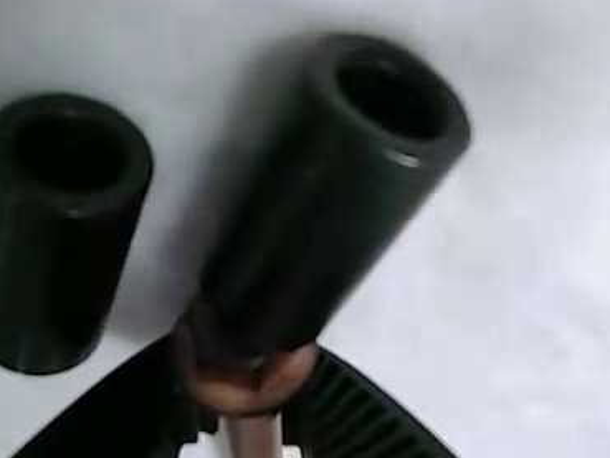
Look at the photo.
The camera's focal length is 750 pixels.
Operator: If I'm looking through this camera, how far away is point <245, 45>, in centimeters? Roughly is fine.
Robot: ~8 centimeters.
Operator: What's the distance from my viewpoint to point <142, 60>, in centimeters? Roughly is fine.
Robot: ~8 centimeters.
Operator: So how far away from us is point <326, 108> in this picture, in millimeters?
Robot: ~72 millimeters.
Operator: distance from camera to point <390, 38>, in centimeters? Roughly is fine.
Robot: ~8 centimeters.
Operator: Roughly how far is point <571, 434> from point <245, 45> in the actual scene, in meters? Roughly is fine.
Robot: ~0.09 meters.
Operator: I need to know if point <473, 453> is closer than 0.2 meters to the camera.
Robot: Yes.
